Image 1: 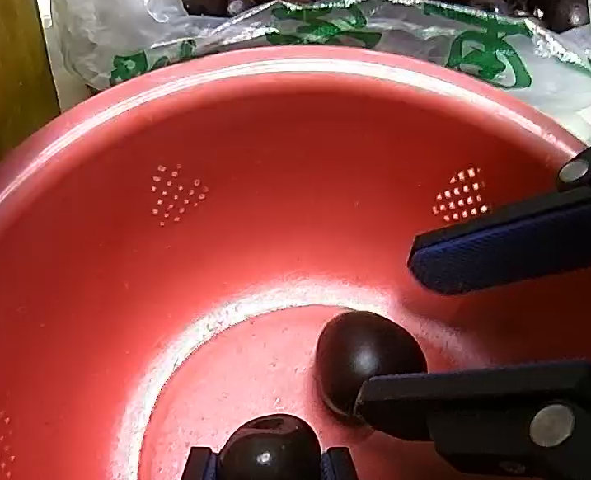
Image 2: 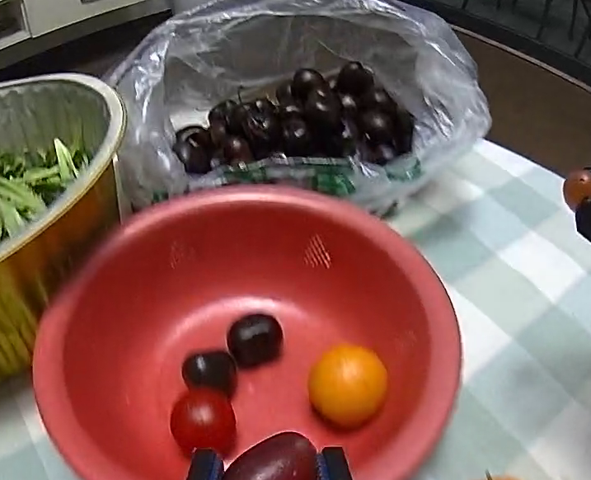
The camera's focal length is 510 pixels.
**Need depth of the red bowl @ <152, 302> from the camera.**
278 millimetres.

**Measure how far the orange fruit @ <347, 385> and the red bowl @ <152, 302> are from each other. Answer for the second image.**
It's about 122 millimetres.

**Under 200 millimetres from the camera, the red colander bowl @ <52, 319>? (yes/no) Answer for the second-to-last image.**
yes

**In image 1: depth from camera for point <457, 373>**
Somewhere near 86 millimetres.

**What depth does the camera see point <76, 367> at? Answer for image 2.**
Looks like 216 millimetres.

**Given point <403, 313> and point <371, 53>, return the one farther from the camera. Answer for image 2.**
Point <371, 53>.

